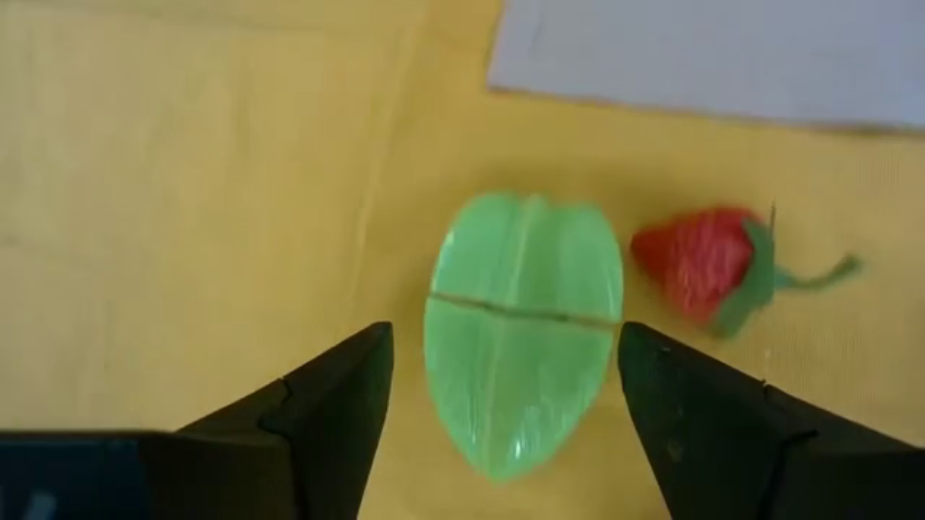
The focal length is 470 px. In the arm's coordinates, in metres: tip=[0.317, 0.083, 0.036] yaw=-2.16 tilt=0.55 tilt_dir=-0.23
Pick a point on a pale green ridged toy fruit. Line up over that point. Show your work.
Pale green ridged toy fruit: at (523, 344)
Where the gripper would land: (511, 346)
Gap right in the picture ≈ 0.004 m
Gap up in the picture ≈ 0.000 m
Picture right, in the arm's axes = (cos(yaw), sin(yaw)) = (cos(-2.16), sin(-2.16)) = (-0.556, -0.831)
Picture up, in the arm's axes = (-sin(yaw), cos(yaw)) = (0.831, -0.556)
Move = gap right × picture right + gap up × picture up = 0.004 × (-0.556, -0.831) + 0.000 × (0.831, -0.556) = (-0.002, -0.003) m
Goal = tip + move = (0.317, 0.083) + (-0.002, -0.003) = (0.315, 0.080) m
Distance to move = √((-0.002)² + (-0.003)²) = 0.004 m
Already lined up (within 0.02 m)? 0.004 < 0.02, so yes
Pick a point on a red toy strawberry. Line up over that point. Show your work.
Red toy strawberry: at (704, 267)
Where the gripper would land: (511, 346)
Gap right in the picture ≈ 0.048 m
Gap up in the picture ≈ 0.019 m
Picture right, in the arm's axes = (cos(yaw), sin(yaw)) = (cos(-2.16), sin(-2.16)) = (-0.556, -0.831)
Picture up, in the arm's axes = (-sin(yaw), cos(yaw)) = (0.831, -0.556)
Move = gap right × picture right + gap up × picture up = 0.048 × (-0.556, -0.831) + 0.019 × (0.831, -0.556) = (-0.011, -0.050) m
Goal = tip + move = (0.317, 0.083) + (-0.011, -0.050) = (0.306, 0.033) m
Distance to move = √((-0.011)² + (-0.050)²) = 0.051 m
Already lined up (within 0.02 m)? 0.051 ≥ 0.02, so no
